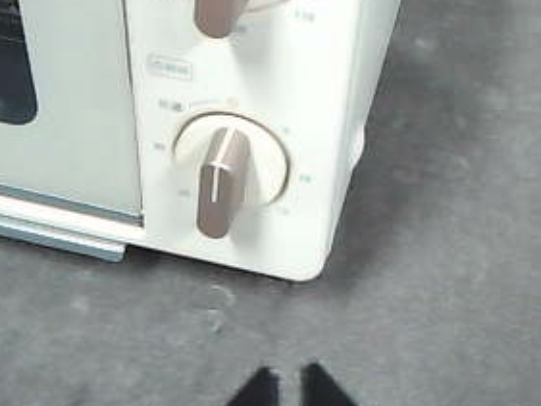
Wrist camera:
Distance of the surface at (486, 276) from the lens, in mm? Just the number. 343
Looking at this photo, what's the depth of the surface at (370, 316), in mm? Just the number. 326
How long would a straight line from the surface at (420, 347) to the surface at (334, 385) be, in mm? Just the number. 212
